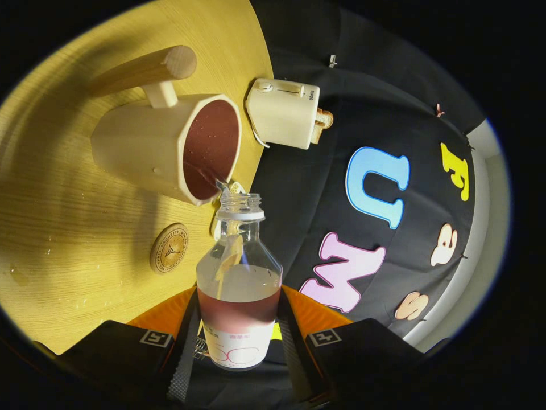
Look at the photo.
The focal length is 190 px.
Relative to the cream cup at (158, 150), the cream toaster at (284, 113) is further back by 29 centimeters.
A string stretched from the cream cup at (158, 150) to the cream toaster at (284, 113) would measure 37 centimeters.
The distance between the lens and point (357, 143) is 68 centimeters.
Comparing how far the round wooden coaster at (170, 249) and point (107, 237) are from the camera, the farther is the round wooden coaster at (170, 249).
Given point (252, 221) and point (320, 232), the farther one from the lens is point (320, 232).
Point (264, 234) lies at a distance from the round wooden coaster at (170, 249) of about 46 centimeters.
